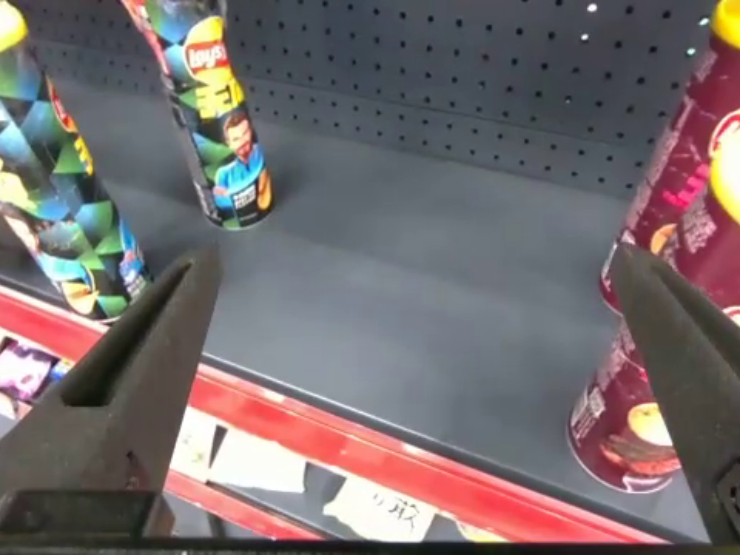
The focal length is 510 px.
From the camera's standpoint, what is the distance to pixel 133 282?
0.375m

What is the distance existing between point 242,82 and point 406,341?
1.187ft

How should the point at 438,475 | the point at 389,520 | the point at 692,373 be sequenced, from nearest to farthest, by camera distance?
the point at 692,373 → the point at 438,475 → the point at 389,520

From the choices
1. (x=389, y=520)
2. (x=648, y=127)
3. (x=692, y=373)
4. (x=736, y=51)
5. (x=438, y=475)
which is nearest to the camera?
(x=692, y=373)

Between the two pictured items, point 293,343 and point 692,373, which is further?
point 293,343

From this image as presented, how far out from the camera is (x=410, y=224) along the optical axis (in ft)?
1.459

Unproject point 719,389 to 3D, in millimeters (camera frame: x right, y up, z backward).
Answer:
(57, -18, -82)

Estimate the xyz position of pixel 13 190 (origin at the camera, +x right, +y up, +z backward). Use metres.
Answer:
(-0.198, 0.048, -0.282)

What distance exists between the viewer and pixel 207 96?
34.6 centimetres

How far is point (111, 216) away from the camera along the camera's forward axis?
34.0 centimetres

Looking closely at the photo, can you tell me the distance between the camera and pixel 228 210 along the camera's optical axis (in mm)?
427

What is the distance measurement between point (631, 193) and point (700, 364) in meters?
0.423

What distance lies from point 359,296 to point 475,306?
87 millimetres

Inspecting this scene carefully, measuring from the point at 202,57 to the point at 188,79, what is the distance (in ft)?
0.057

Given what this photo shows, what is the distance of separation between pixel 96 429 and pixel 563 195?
46.3cm

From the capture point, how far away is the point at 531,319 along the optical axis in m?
0.368

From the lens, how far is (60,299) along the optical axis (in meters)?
0.401

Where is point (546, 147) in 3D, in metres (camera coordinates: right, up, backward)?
(0.161, 0.119, -0.461)

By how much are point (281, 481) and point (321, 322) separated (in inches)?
16.27

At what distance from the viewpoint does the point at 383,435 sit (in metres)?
0.310

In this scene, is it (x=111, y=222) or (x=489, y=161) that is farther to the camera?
(x=489, y=161)

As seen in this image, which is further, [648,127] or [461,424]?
[648,127]

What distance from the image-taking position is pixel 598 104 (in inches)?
16.53
